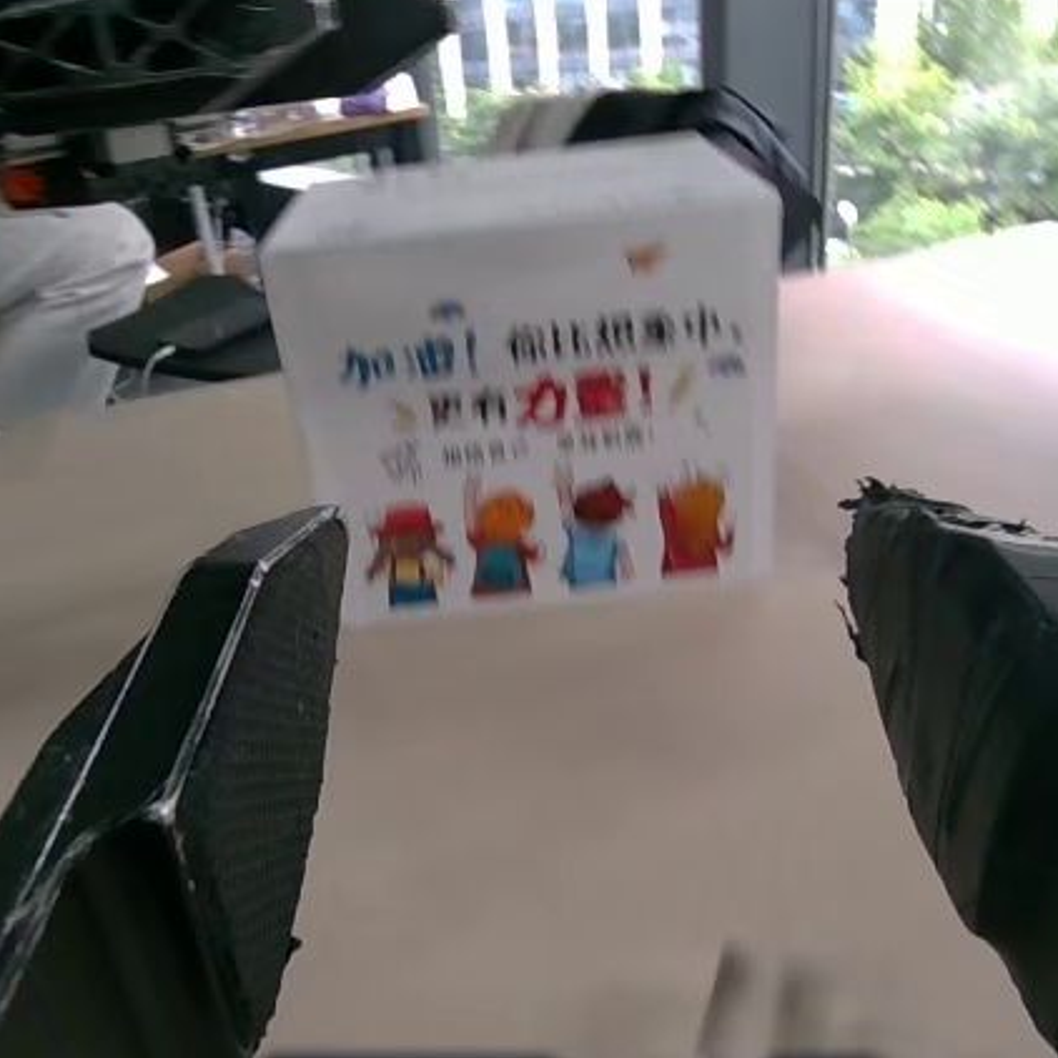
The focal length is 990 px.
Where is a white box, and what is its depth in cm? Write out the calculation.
Position in the image: (532, 384)
Opposite edges: (295, 404), (779, 354)
Size in pixels = sqrt((779 - 295)^2 + (404 - 354)^2) = 487 px
Real size: about 15.6 cm
Distance = focal length * real size / size in pixels = 990 * 15.6 / 487 = 31.7 cm
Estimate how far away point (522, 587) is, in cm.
35.1
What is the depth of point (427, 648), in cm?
33.4
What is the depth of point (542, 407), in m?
0.324
